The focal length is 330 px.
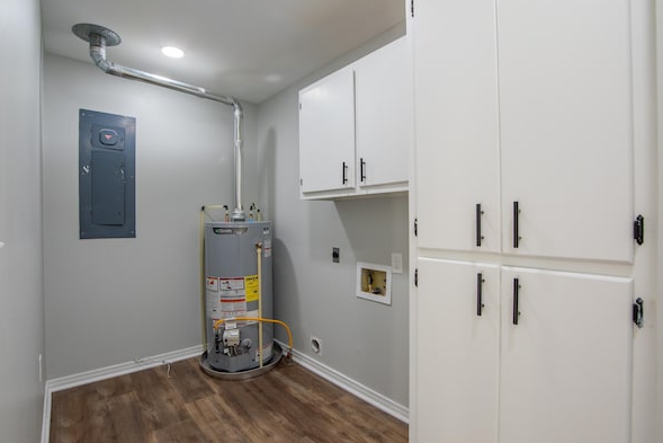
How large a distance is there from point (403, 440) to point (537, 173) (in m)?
1.77

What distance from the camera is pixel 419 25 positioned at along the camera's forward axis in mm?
1419

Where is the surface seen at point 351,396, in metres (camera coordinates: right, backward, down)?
(0.15, -2.54, 1.32)

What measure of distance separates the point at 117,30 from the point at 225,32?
736 mm

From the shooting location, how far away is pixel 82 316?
8.68ft

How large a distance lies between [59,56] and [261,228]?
81.8 inches

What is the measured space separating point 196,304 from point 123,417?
1.14 m

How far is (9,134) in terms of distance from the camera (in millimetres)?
891

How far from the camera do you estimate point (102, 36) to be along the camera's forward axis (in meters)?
2.28

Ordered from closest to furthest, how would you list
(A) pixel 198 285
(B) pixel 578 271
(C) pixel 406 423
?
(B) pixel 578 271 → (C) pixel 406 423 → (A) pixel 198 285

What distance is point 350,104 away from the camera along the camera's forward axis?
2101 mm

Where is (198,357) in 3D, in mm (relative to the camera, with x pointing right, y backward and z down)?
(-1266, -3150, 1293)

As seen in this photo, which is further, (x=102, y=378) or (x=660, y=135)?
(x=102, y=378)

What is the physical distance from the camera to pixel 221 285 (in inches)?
111

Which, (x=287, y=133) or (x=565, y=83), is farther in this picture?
(x=287, y=133)

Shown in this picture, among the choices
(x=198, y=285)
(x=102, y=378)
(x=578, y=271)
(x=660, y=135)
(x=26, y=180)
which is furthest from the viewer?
(x=198, y=285)

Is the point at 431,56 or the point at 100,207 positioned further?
the point at 100,207

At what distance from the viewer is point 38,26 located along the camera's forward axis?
6.30 feet

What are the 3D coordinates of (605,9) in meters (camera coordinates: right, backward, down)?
(0.79, -0.98, -0.61)

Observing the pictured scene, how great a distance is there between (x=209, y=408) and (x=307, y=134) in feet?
6.78

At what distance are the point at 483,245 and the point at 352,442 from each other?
151cm

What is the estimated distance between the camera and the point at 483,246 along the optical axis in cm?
125

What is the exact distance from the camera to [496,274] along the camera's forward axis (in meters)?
1.23
